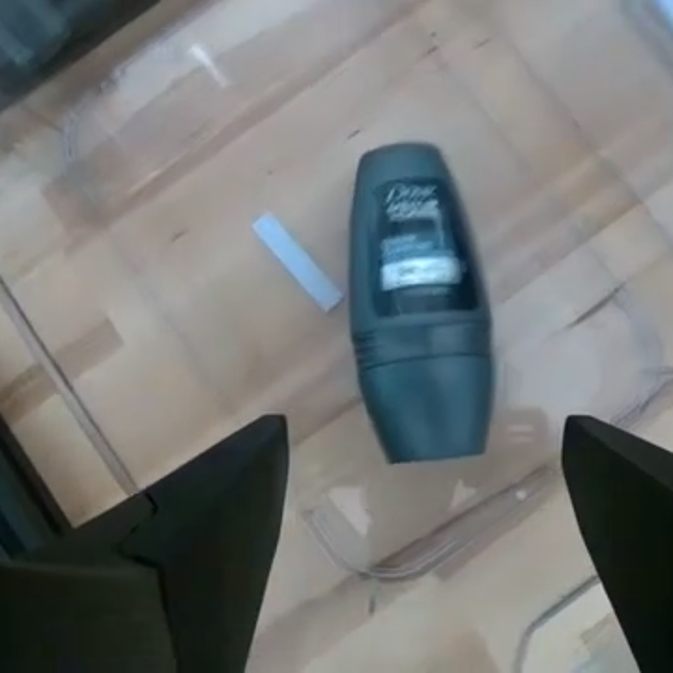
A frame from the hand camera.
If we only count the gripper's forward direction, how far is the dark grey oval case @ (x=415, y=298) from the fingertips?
About 8.3 cm.
